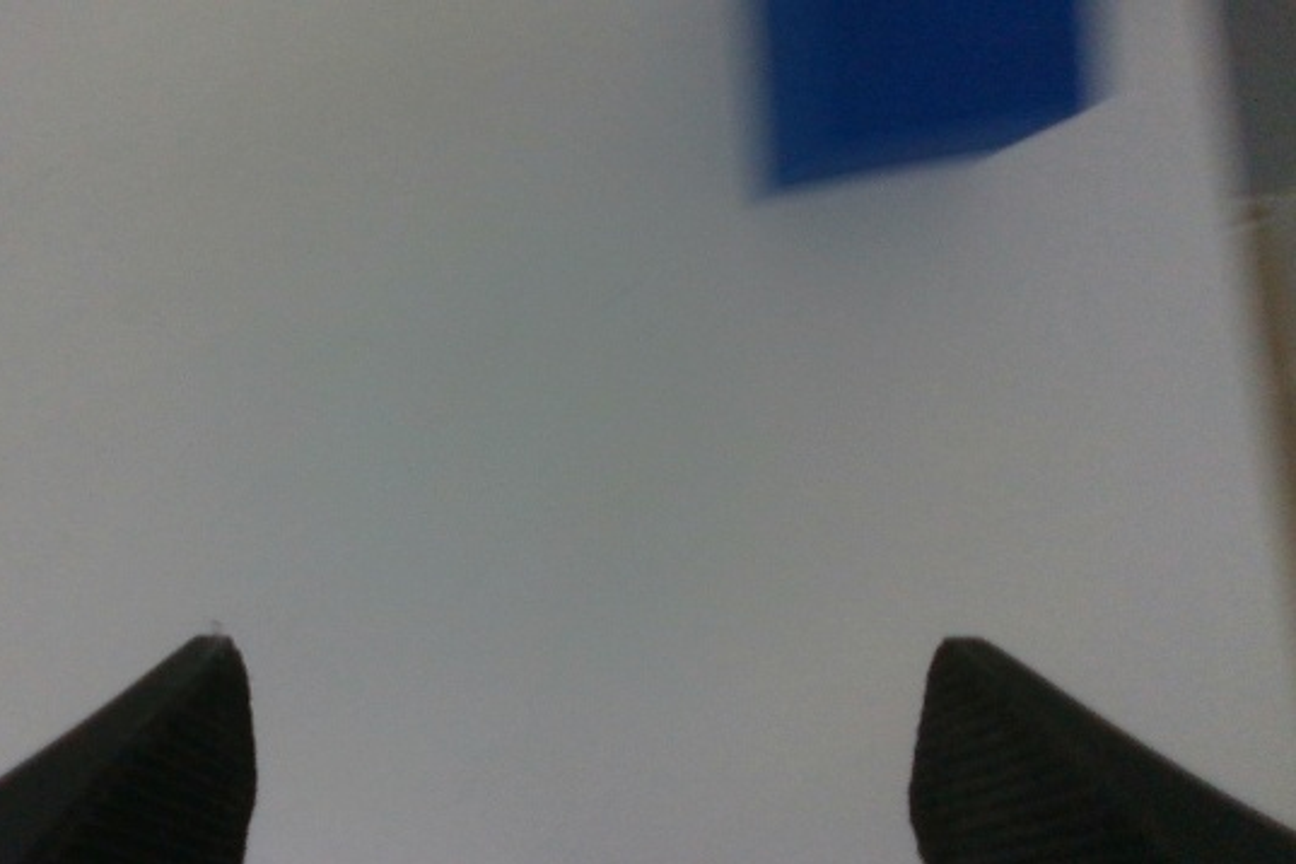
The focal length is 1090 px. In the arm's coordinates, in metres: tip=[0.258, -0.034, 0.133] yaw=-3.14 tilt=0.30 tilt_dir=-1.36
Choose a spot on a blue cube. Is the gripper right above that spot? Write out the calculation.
Blue cube: at (920, 88)
Spot straight below the gripper: (591, 530)
Offset right in the image ≈ 0.055 m
Offset up in the image ≈ 0.087 m
Image right, in the arm's axes = (cos(yaw), sin(yaw)) = (cos(-3.14), sin(-3.14)) = (-1.000, -0.002)
Image up, in the arm's axes = (-sin(yaw), cos(yaw)) = (0.002, -1.000)
Move = offset right * image right + offset up * image up = 0.055 * (-1.000, -0.002) + 0.087 * (0.002, -1.000) = (-0.055, -0.087) m
Target = tip + move = (0.258, -0.034) + (-0.055, -0.087) = (0.203, -0.121) m
Distance to move = sqrt((-0.055)^2 + (-0.087)^2) = 0.103 m
Lined up (within 0.02 m)? 0.103 >= 0.02, so no
